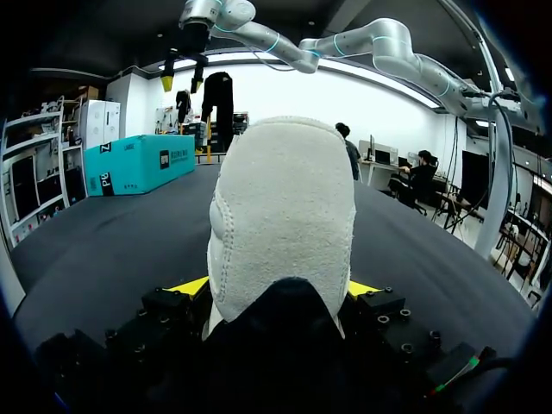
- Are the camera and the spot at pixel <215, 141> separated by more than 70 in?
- Yes
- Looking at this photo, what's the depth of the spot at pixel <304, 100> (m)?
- It's roughly 2.79 m from the lens.
